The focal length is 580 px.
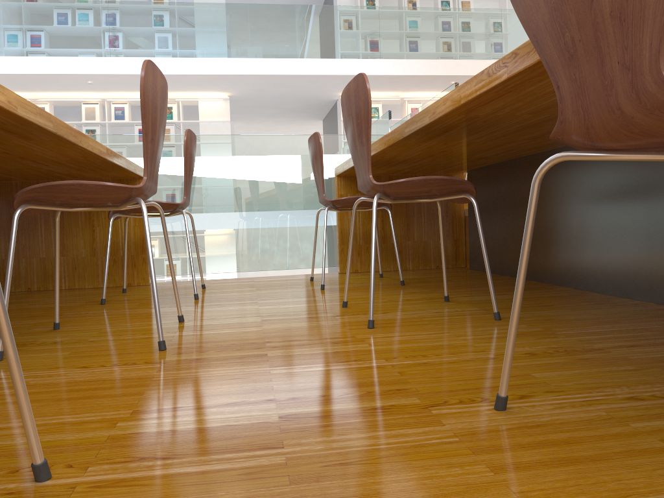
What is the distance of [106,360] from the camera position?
1.26 meters

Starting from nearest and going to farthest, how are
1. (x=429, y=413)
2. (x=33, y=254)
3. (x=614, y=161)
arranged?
(x=429, y=413) < (x=614, y=161) < (x=33, y=254)

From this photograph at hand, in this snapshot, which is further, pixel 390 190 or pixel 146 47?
pixel 146 47

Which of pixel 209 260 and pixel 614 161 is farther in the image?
pixel 209 260

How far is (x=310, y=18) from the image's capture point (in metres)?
7.93

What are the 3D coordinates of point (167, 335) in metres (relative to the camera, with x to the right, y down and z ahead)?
(-0.44, 0.23, 1.54)

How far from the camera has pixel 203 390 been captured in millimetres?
1004

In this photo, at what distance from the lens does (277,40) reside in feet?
25.8

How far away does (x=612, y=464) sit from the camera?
0.65 m

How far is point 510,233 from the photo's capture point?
2.74 metres

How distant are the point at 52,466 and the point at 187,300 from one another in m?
1.61

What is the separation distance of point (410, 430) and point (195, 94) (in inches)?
341

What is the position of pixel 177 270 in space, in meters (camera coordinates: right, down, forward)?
(-0.85, 0.12, 3.14)

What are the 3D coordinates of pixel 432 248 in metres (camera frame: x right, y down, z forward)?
(0.59, -0.01, 3.37)

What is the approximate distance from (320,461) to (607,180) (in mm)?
1706

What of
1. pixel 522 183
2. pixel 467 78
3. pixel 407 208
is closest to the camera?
pixel 522 183

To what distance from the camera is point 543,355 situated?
46.3 inches

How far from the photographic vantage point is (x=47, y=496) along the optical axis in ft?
2.03

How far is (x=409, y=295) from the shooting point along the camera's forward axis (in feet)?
7.23

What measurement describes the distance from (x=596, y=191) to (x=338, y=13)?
672cm

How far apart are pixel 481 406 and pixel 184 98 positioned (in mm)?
8509

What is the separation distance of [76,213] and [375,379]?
237cm
